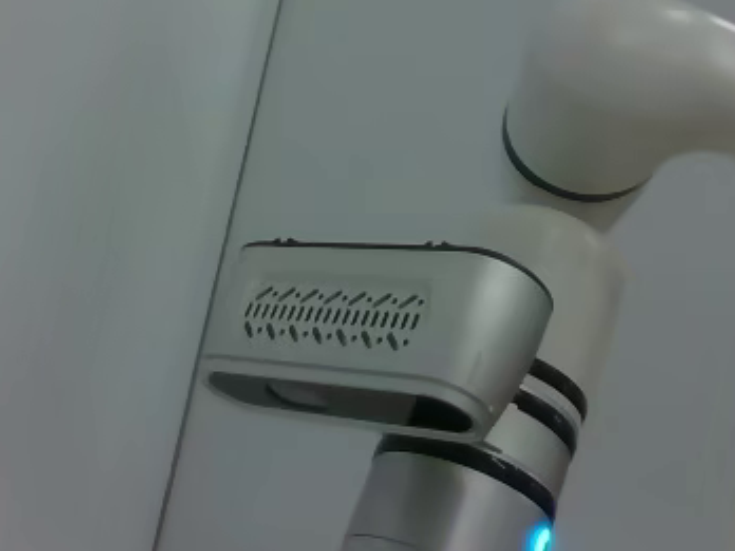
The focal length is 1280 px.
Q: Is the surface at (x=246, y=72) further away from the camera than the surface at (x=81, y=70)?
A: Yes
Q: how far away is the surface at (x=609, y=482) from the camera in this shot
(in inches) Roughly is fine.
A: It's roughly 33 in from the lens.
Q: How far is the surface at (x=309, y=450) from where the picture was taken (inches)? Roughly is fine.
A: 35 in or so.
